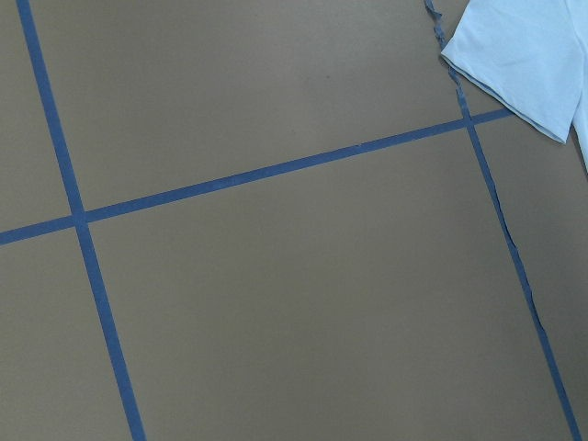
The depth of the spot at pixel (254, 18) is 426mm.
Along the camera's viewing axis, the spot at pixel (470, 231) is 448mm out.
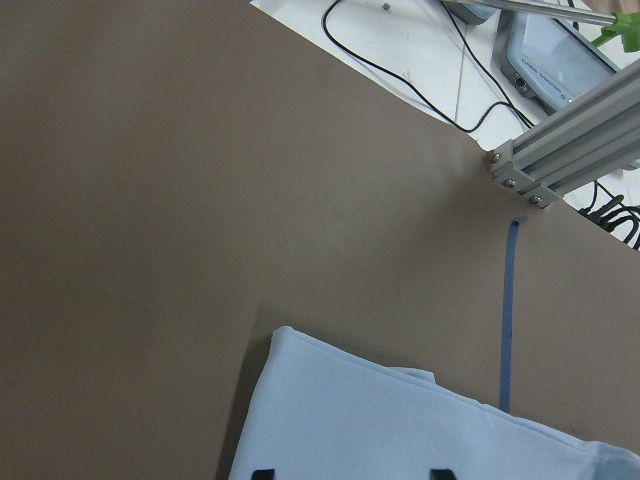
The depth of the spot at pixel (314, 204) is 314mm.
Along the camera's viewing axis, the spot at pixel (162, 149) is 276mm out.
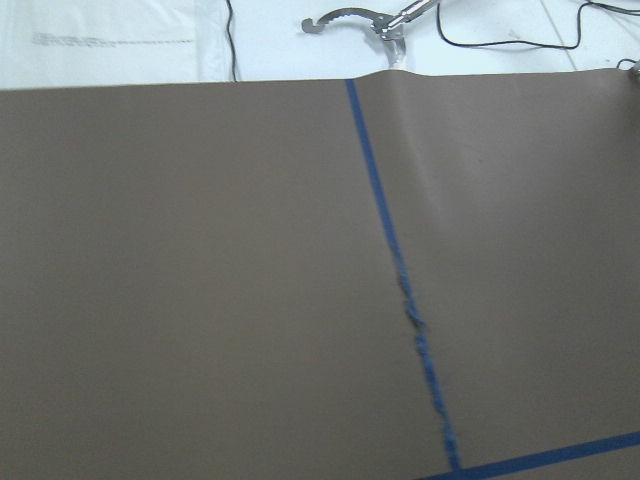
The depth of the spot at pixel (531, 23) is 736mm.
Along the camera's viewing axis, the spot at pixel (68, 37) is 696mm out.
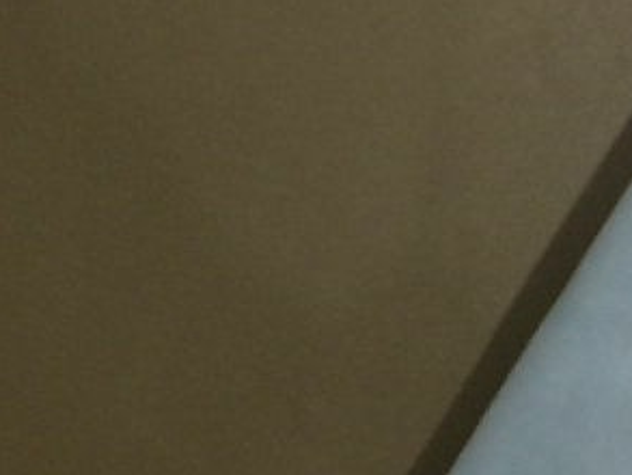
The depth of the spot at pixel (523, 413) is 161mm.
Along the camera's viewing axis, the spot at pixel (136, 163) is 148mm out.
